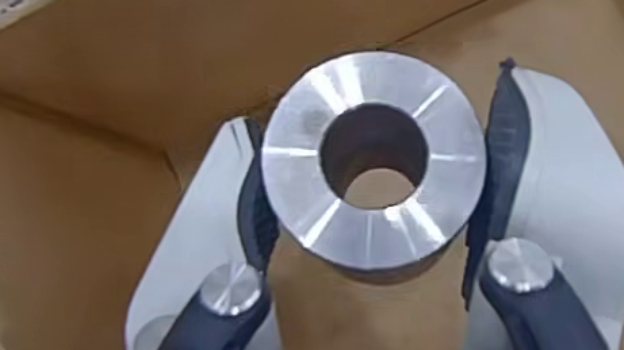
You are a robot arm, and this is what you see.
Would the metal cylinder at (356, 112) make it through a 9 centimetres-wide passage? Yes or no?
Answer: yes
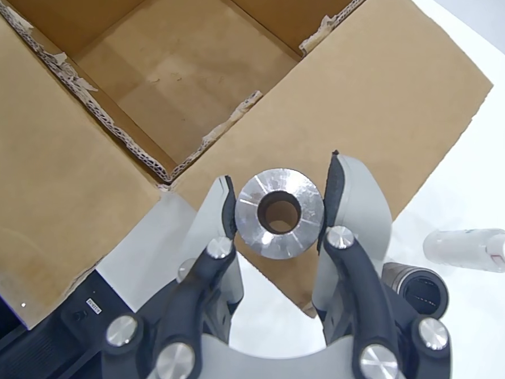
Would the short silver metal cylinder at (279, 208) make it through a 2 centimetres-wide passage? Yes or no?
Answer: no
